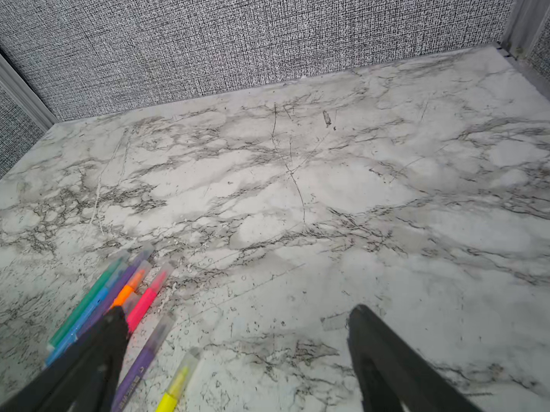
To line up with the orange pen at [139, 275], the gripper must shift left.
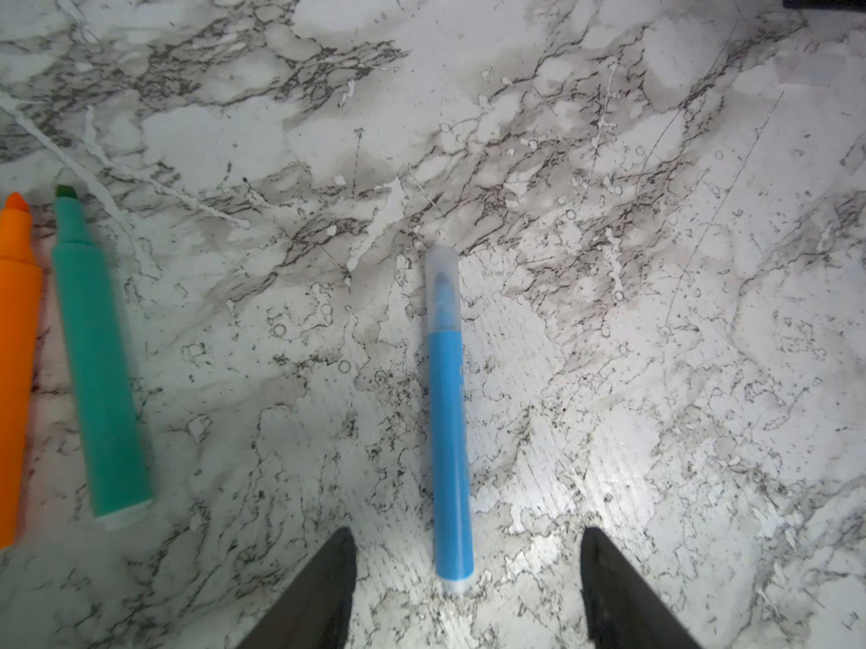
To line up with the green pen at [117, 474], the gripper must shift left.
